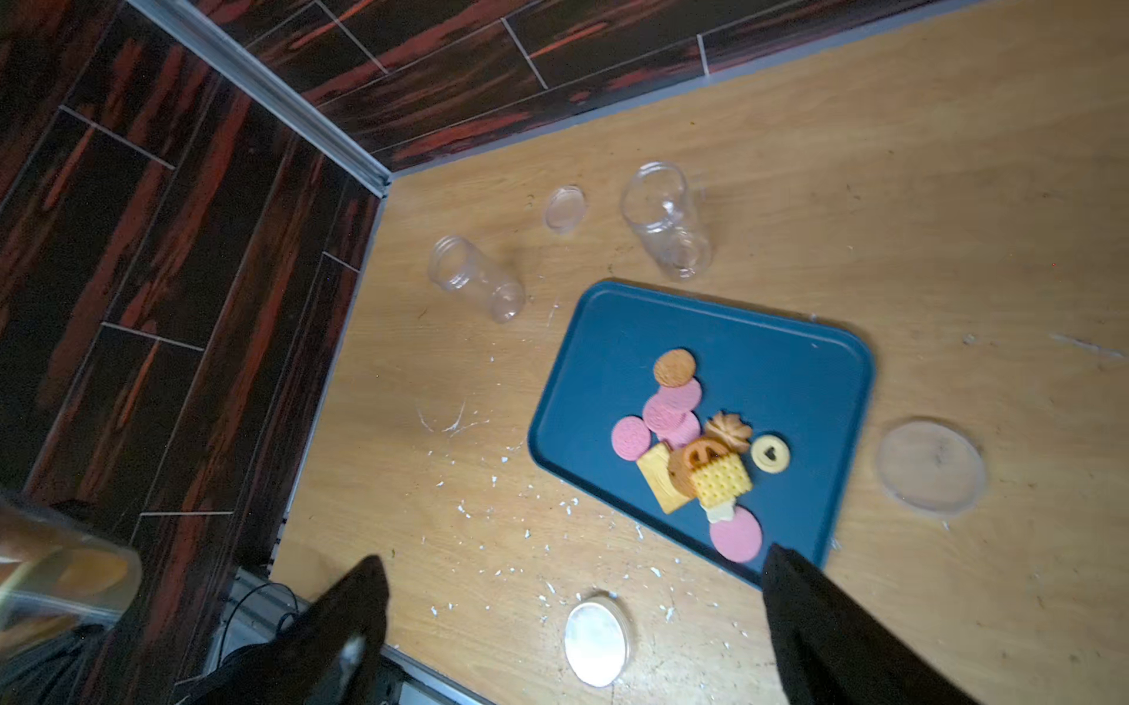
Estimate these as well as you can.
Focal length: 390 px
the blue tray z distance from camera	37.1 centimeters
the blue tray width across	30.8 centimeters
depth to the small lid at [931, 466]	30.3 centimeters
